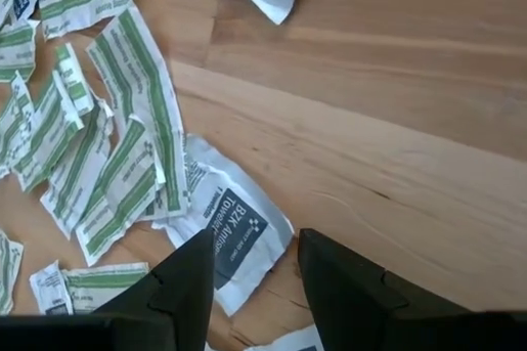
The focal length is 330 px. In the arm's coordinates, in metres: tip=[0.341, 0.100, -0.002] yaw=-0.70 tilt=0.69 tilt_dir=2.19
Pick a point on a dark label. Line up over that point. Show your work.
Dark label: pixel (239, 240)
Spot straight below the gripper: (271, 236)
Error right in the image: about -0.013 m
Error up in the image: about -0.005 m
Image right, in the arm's axes = (cos(yaw), sin(yaw)) = (cos(-0.70), sin(-0.70)) = (0.765, -0.644)
Image up, in the arm's axes = (-sin(yaw), cos(yaw)) = (0.644, 0.765)
Move = error right * image right + error up * image up = -0.013 * (0.765, -0.644) + (-0.005) * (0.644, 0.765) = (-0.013, 0.005) m
Goal = tip + move = (0.341, 0.100) + (-0.013, 0.005) = (0.328, 0.105) m
Length of the move = sqrt((-0.013)^2 + 0.005^2) = 0.014 m
Lined up before moving (within 0.02 m)? 0.014 < 0.02, so yes
